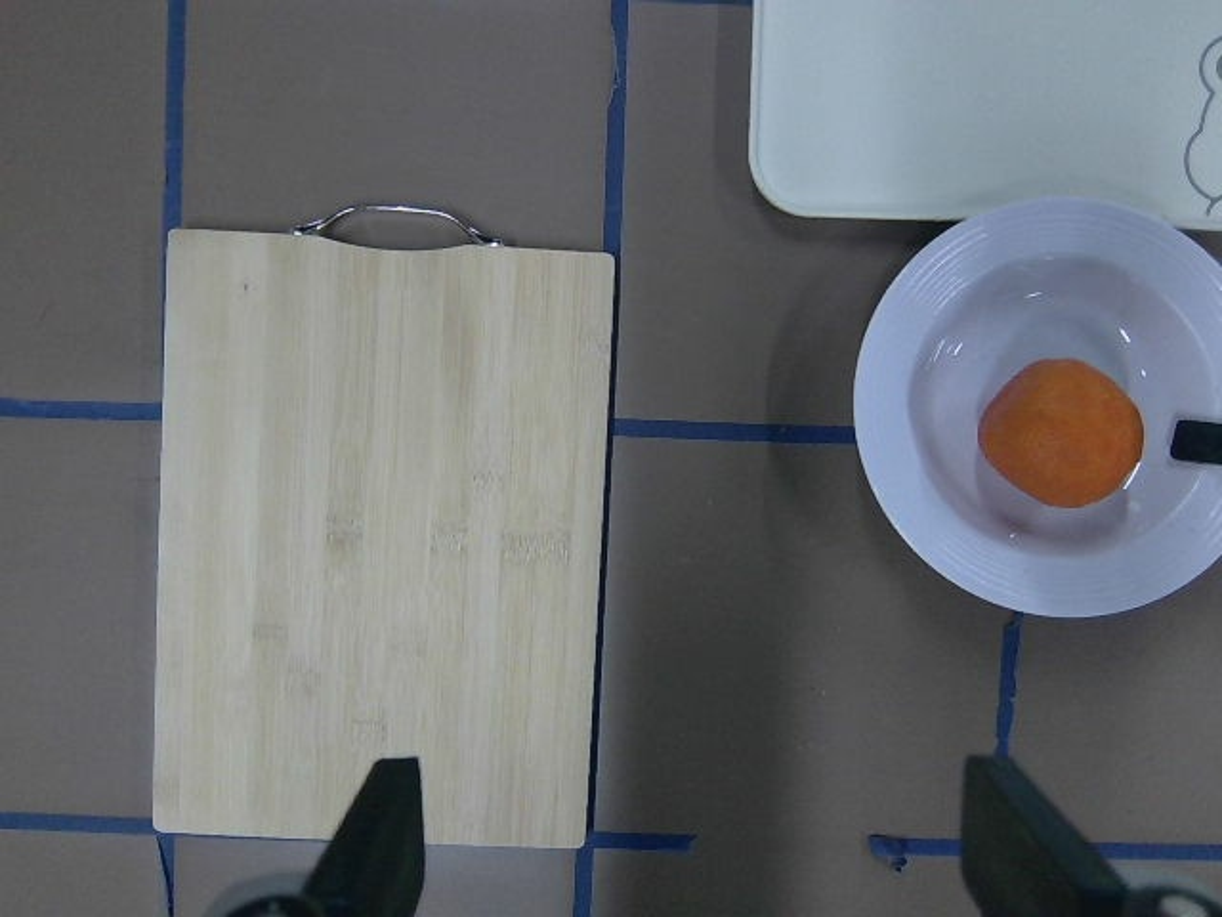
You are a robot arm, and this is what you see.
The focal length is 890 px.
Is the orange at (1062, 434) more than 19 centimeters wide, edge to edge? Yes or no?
no
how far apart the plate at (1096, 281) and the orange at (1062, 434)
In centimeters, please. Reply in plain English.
The 3D distance between the plate at (1096, 281) and the orange at (1062, 434) comes to 9.5 centimeters.
